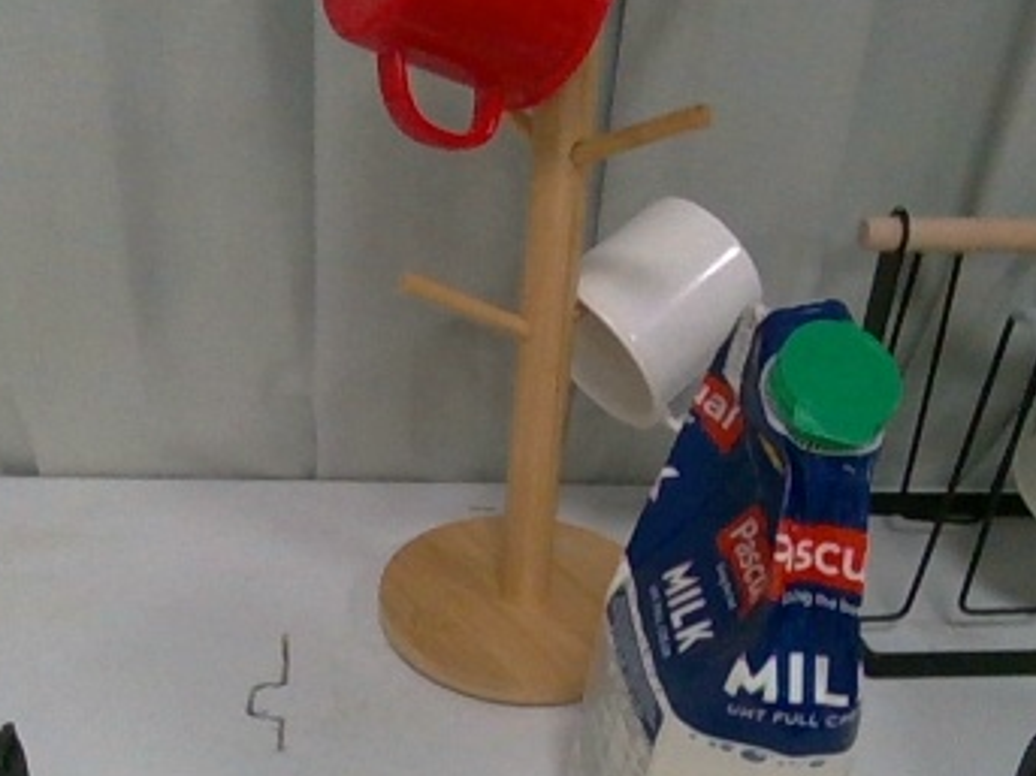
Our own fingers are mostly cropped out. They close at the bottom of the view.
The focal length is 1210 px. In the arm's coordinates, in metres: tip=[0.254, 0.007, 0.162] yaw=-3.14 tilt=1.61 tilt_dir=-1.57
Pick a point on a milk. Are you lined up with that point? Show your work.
Milk: pixel (729, 644)
Where the gripper would land, going straight down: below the picture
Gap right in the picture: about 0.082 m
Gap up in the picture: about 0.174 m
Picture right, in the arm's axes = (cos(yaw), sin(yaw)) = (cos(-3.14), sin(-3.14)) = (-1.000, -0.002)
Picture up, in the arm's axes = (-sin(yaw), cos(yaw)) = (0.002, -1.000)
Move = gap right * picture right + gap up * picture up = 0.082 * (-1.000, -0.002) + 0.174 * (0.002, -1.000) = (-0.082, -0.174) m
New position = tip + move = (0.254, 0.007) + (-0.082, -0.174) = (0.172, -0.167) m
Distance to move = sqrt((-0.082)^2 + (-0.174)^2) = 0.192 m
Lined up (within 0.02 m)? 0.192 >= 0.02, so no
